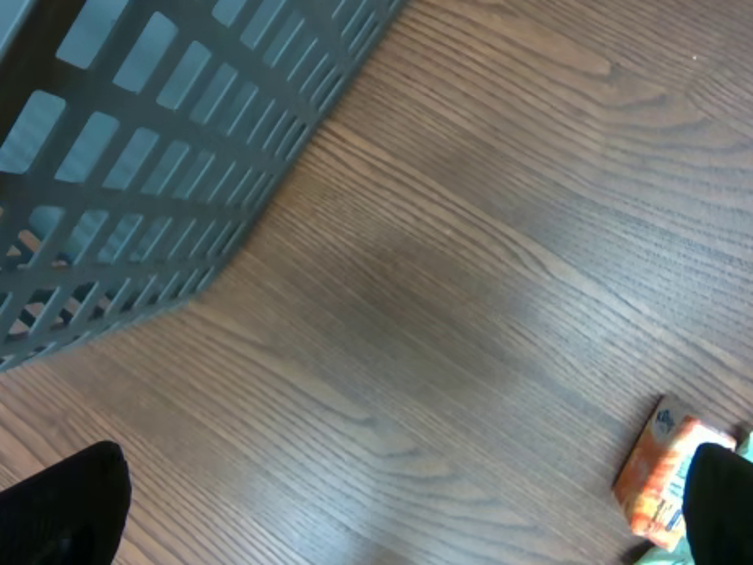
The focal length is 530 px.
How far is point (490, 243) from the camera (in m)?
0.356
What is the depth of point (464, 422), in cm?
36.4
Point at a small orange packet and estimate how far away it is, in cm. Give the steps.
Pixel: (651, 481)
Edge pixels: (634, 533), (699, 420)
Apparent span = sqrt((699 - 634)^2 + (533 - 420)^2) = 130 px
True span ≈ 7.4 cm
Depth = focal length * true span / apparent span = 530 * 7.4 / 130 = 30.2 cm
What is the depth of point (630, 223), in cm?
34.0
